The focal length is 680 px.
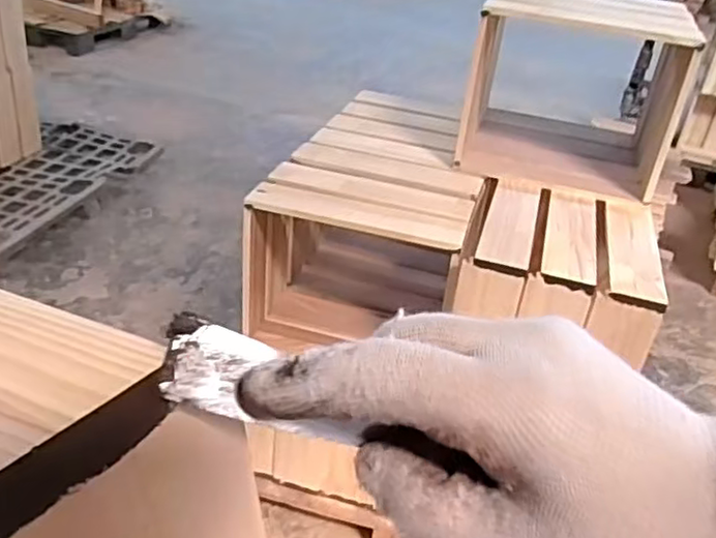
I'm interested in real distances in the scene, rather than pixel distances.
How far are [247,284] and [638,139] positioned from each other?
1.023 m

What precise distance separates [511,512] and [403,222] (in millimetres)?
1131

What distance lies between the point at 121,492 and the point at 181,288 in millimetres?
2264

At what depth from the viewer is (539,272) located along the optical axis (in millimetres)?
1217

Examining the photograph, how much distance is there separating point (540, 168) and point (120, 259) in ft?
5.274

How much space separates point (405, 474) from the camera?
20.9cm

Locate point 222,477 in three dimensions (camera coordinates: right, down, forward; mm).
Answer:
(-47, 72, 237)

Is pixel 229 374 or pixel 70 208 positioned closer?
pixel 229 374

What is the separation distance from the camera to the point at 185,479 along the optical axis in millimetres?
221

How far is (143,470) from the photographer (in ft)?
0.671

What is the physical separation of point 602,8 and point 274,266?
0.914m

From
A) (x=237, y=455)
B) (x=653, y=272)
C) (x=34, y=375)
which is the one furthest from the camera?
(x=653, y=272)

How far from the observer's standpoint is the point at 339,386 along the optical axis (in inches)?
7.48

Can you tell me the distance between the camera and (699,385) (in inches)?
88.71

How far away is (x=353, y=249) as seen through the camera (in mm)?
1832

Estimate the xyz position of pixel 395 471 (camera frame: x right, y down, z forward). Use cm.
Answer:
(1.2, 6.2, 21.1)

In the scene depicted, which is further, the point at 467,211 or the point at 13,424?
the point at 467,211

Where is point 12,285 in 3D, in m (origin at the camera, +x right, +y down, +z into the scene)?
(-1.187, 0.055, 2.349)

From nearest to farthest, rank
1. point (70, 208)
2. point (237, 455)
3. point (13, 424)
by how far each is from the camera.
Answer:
point (13, 424) → point (237, 455) → point (70, 208)

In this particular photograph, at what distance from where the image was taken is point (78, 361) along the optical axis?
0.686 feet

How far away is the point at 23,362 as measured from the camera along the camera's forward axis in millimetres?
212

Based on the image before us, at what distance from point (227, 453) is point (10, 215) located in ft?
8.232

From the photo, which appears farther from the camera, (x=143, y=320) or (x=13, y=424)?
(x=143, y=320)
